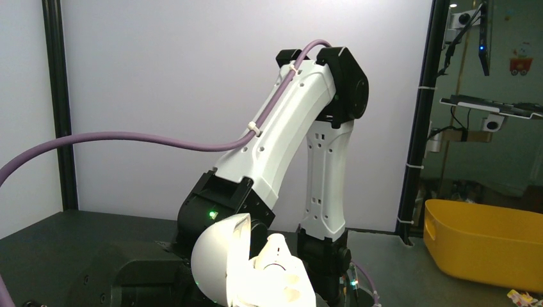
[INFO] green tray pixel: no green tray in view
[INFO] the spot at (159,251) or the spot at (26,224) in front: the spot at (159,251)
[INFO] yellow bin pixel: (486,249)
